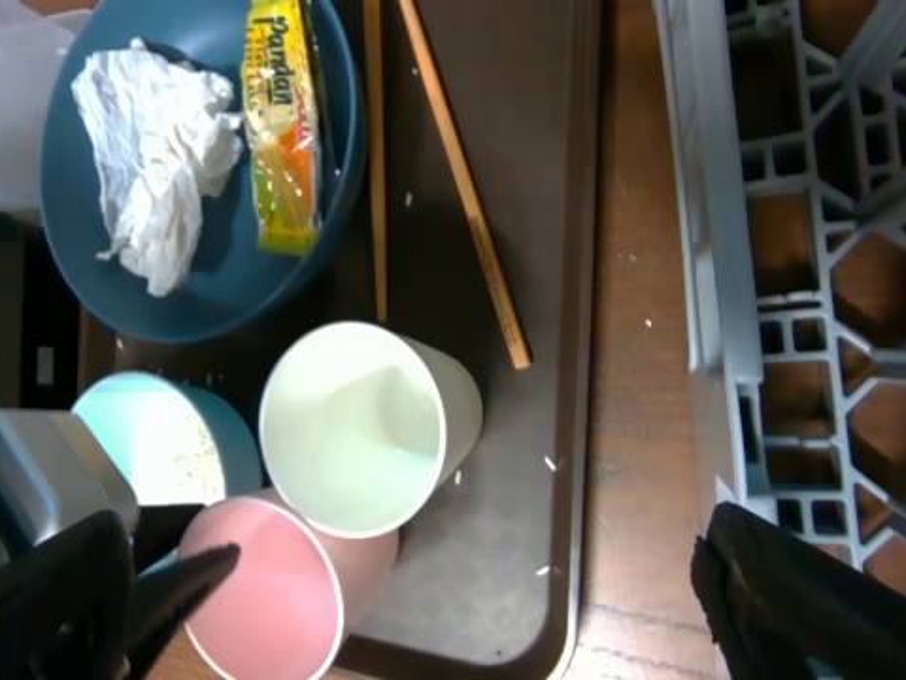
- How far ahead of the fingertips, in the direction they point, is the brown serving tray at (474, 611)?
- 0.135 meters
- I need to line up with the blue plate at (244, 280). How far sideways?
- 0.088 meters left
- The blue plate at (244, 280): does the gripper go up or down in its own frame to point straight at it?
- down
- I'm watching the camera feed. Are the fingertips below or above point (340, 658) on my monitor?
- above
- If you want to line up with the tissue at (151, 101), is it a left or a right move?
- left
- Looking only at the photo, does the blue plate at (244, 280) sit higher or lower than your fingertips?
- higher
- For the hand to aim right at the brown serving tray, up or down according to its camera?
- down
